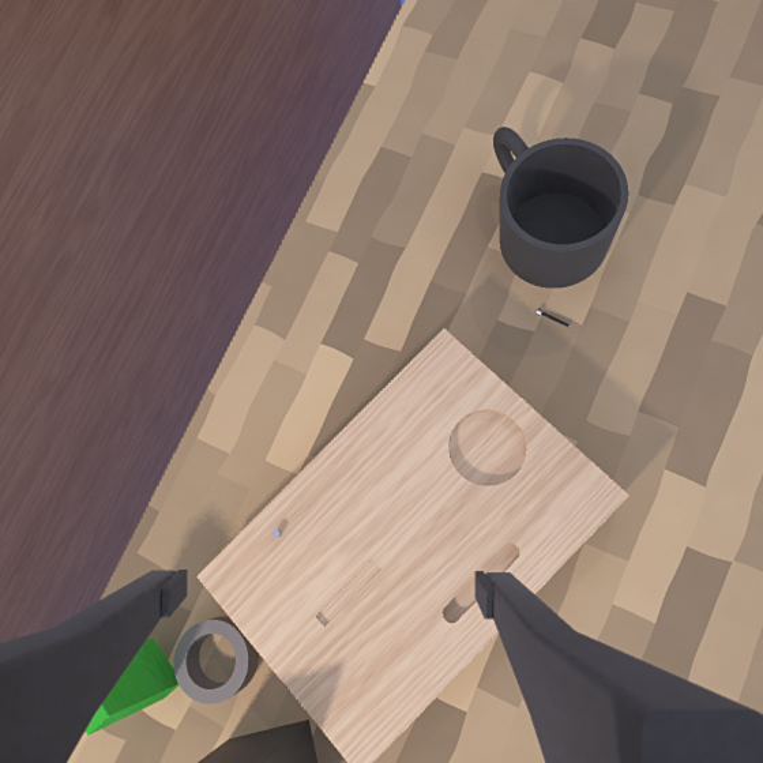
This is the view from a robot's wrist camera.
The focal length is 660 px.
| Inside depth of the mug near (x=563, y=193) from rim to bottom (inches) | 2.3 |
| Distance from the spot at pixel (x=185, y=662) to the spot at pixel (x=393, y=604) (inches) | 5.4 |
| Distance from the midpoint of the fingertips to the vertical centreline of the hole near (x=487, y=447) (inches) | 3.0 |
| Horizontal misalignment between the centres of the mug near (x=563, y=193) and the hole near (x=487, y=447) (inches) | 6.2 |
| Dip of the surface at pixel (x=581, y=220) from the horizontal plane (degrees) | 0 |
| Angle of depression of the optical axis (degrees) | 74 |
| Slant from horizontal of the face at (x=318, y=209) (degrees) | 0 |
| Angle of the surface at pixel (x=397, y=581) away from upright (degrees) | 90 |
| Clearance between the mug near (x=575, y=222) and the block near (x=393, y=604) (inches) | 2.6 |
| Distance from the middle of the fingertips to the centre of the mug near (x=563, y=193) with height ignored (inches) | 9.1 |
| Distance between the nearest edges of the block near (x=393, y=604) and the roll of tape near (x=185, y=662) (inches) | 0.3 |
